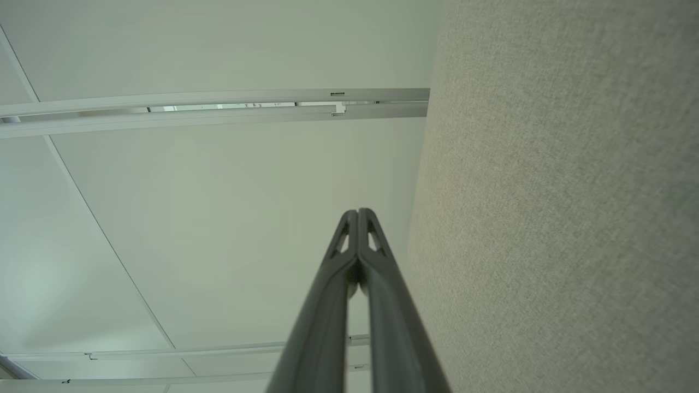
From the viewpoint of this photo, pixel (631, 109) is 10.9 centimeters away.
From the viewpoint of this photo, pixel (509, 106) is 19.1 centimeters away.
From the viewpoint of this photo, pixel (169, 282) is 77.0 centimeters away.
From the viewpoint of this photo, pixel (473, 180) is 24.3 centimeters away.
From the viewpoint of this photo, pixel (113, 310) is 79.7 centimeters away.
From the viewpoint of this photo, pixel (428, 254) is 36.6 centimeters away.
